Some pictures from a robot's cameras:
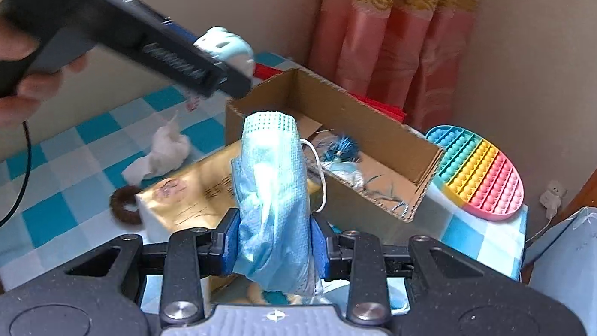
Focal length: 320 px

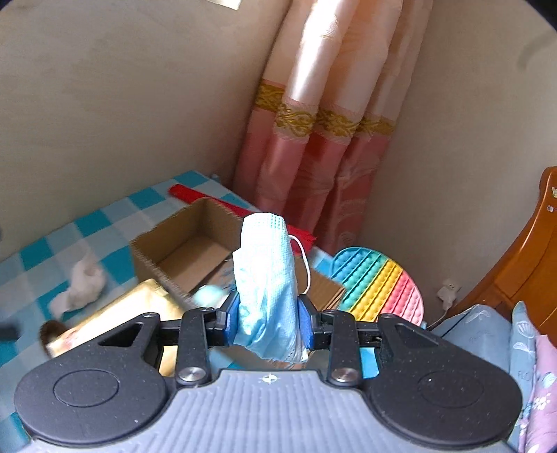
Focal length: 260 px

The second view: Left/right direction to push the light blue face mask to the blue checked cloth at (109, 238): left.
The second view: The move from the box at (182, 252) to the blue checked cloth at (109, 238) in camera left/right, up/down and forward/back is 4.7 inches left, 0.8 inches up and 0.6 inches back.
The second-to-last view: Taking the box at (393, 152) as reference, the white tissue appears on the left side in the photo.
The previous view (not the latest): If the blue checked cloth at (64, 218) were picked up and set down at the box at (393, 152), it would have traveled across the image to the right.
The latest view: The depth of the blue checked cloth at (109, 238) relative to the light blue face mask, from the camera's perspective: farther.
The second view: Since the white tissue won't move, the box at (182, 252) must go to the left in the image to meet it.
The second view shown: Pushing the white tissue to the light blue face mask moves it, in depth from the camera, closer
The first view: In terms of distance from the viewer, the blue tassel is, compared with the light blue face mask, farther.
